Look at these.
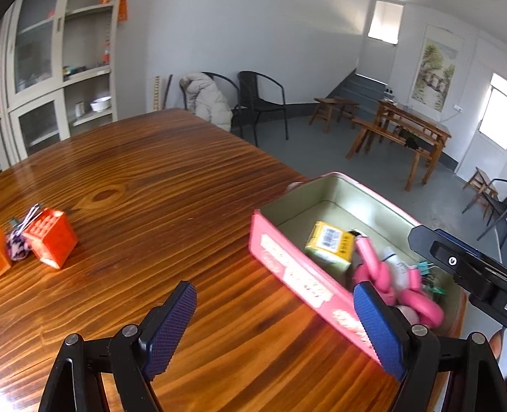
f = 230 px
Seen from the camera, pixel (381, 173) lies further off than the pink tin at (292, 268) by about 197 cm.
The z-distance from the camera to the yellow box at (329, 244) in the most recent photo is 21 cm.
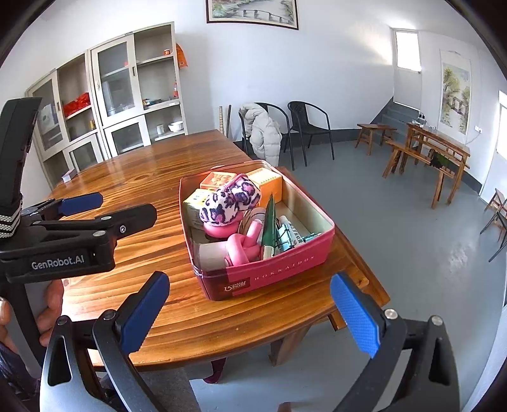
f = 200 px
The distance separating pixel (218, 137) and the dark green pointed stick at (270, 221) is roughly 63 cm.
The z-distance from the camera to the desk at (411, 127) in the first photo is 213 cm.
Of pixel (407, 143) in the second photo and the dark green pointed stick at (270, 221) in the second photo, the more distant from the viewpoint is pixel (407, 143) in the second photo.
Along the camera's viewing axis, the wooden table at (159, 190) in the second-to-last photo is 35 cm out.
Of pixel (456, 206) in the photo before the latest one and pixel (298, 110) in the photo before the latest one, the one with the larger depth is pixel (298, 110) in the photo before the latest one.
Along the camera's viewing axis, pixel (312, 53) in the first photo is 266 cm out.
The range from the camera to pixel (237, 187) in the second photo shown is 27 cm.
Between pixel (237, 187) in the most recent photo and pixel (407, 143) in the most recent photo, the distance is 265 cm.
